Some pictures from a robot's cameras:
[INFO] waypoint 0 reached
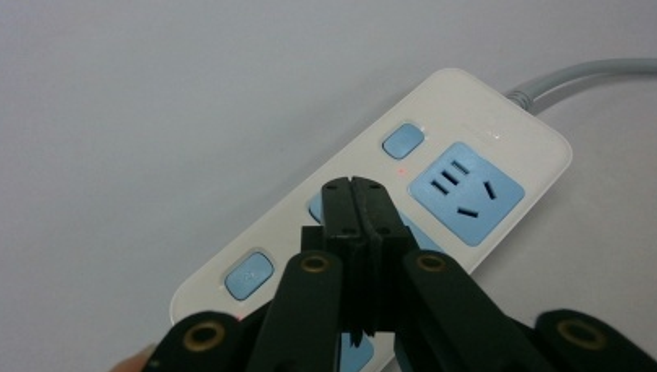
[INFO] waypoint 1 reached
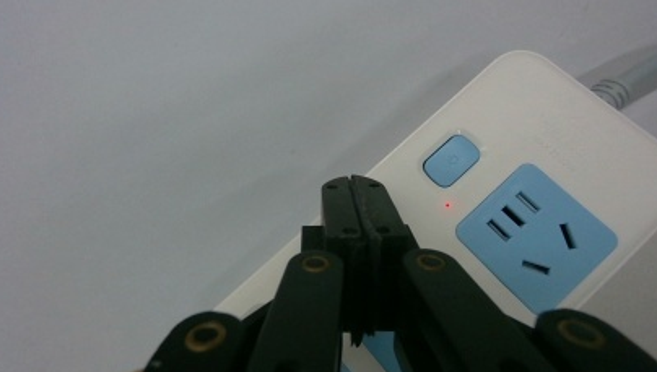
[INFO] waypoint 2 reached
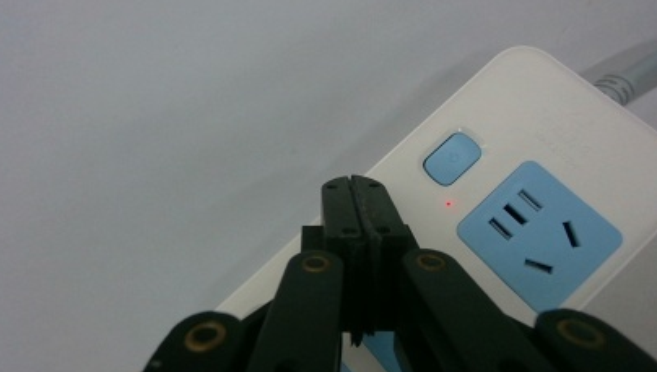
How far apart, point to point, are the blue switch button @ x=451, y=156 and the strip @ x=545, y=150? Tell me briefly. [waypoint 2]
The distance is about 1.2 inches.
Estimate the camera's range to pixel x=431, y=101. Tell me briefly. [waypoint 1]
Pixel x=431, y=101 sits about 6.1 inches away.
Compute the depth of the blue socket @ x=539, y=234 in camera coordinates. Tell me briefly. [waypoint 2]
The depth is 4.2 inches.
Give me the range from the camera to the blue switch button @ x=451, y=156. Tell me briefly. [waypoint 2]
Estimated at 4.5 inches.
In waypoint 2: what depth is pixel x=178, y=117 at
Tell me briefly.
That's 6.4 inches.
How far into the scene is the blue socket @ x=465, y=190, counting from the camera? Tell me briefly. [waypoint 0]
The blue socket @ x=465, y=190 sits about 5.6 inches away.
